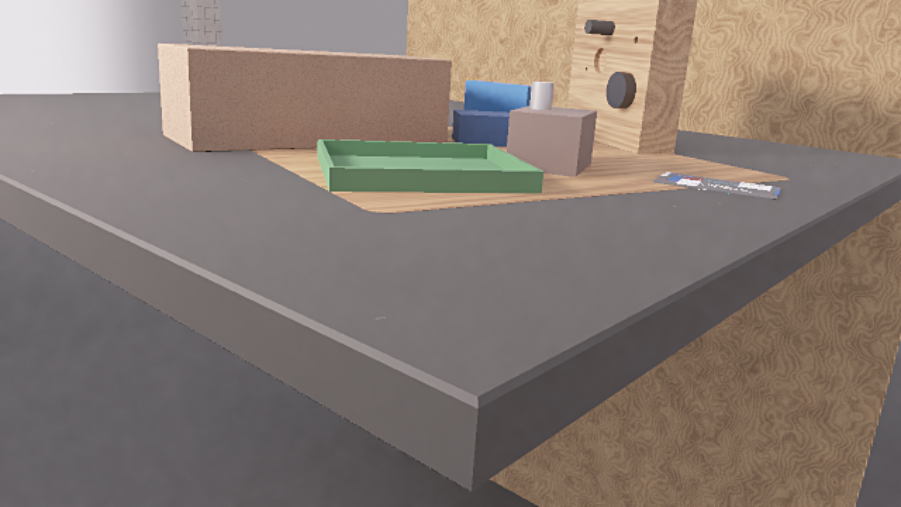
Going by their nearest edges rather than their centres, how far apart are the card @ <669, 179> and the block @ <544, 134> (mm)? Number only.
54

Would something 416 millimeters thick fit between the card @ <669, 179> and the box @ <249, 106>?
No.

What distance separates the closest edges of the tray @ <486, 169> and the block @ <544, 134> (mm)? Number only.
4

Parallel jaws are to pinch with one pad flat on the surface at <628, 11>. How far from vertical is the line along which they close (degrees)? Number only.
90

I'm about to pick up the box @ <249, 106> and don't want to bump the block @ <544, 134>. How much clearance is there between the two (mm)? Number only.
87

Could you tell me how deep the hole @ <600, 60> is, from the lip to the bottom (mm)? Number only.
6

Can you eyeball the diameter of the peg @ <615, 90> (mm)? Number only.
34

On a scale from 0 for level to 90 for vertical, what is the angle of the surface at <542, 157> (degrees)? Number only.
90

